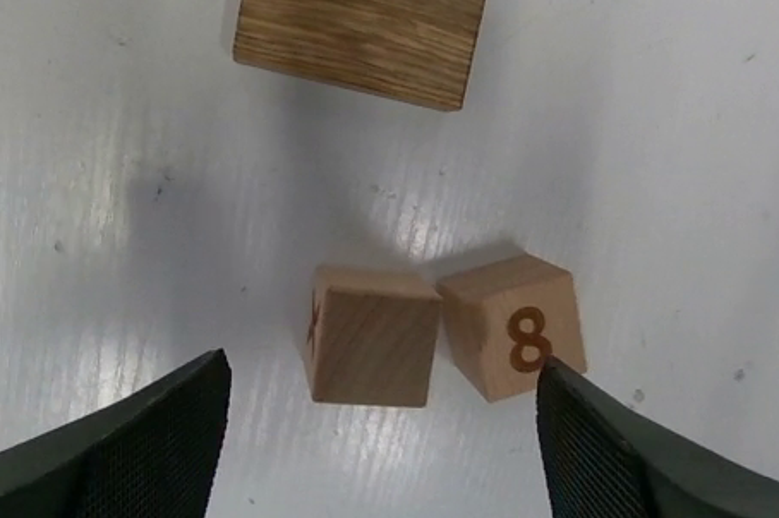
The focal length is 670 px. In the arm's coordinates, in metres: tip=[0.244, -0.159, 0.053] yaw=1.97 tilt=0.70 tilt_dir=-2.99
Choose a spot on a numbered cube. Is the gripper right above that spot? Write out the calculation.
Numbered cube: at (508, 311)
Spot straight below the gripper: (367, 344)
Offset right in the picture ≈ 0.037 m
Offset up in the picture ≈ 0.007 m
Picture right, in the arm's axes = (cos(yaw), sin(yaw)) = (cos(1.97), sin(1.97)) = (-0.389, 0.921)
Picture up, in the arm's axes = (-sin(yaw), cos(yaw)) = (-0.921, -0.389)
Move = offset right × picture right + offset up × picture up = 0.037 × (-0.389, 0.921) + 0.007 × (-0.921, -0.389) = (-0.021, 0.031) m
Goal = tip + move = (0.244, -0.159) + (-0.021, 0.031) = (0.223, -0.128) m
Length of the move = √((-0.021)² + 0.031²) = 0.037 m
Lined up (within 0.02 m)? 0.037 ≥ 0.02, so no
